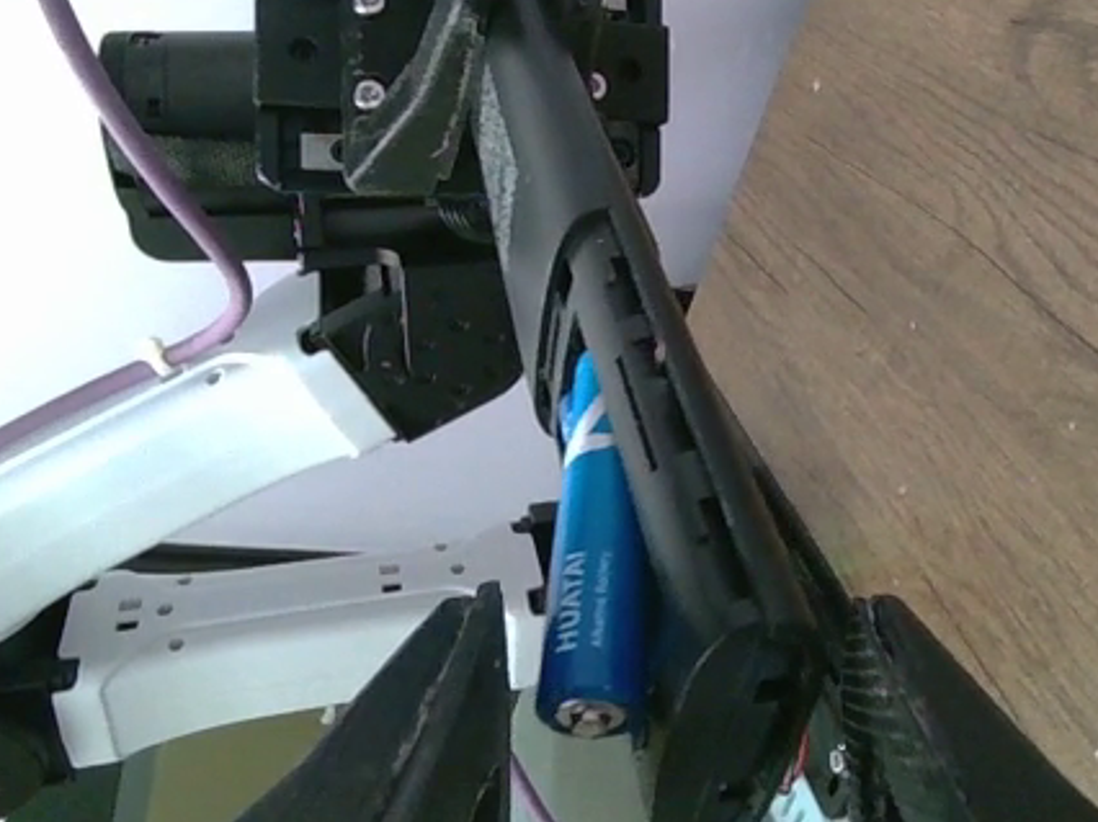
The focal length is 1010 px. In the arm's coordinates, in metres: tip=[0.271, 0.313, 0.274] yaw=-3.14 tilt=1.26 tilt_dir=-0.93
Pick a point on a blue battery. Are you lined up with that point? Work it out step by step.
Blue battery: pixel (594, 575)
Spot straight below the gripper: (717, 654)
Offset right in the picture: about 0.000 m
Offset up in the picture: about 0.006 m
Picture right, in the arm's axes = (cos(yaw), sin(yaw)) = (cos(-3.14), sin(-3.14)) = (-1.000, -0.002)
Picture up, in the arm's axes = (-sin(yaw), cos(yaw)) = (0.002, -1.000)
Move = offset right * picture right + offset up * picture up = 0.000 * (-1.000, -0.002) + 0.006 * (0.002, -1.000) = (0.000, -0.006) m
New position = tip + move = (0.271, 0.313) + (0.000, -0.006) = (0.271, 0.307) m
Distance to move = sqrt(0.000^2 + (-0.006)^2) = 0.006 m
Lined up (within 0.02 m)? 0.006 < 0.02, so yes
